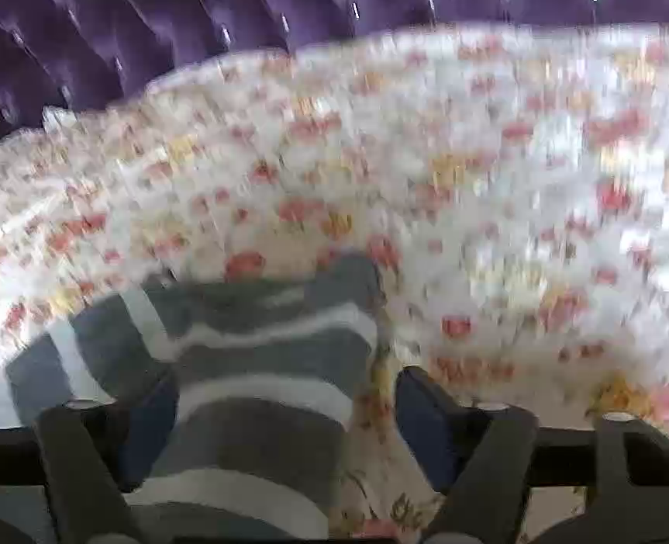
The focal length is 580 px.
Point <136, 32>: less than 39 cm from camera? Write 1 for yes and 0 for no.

0

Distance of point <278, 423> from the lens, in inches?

7.4 in

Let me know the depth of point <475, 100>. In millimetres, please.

450 mm

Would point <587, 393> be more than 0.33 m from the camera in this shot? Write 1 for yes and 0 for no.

0

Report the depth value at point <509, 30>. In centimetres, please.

55.4 cm

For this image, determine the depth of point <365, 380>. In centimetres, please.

21.1 cm

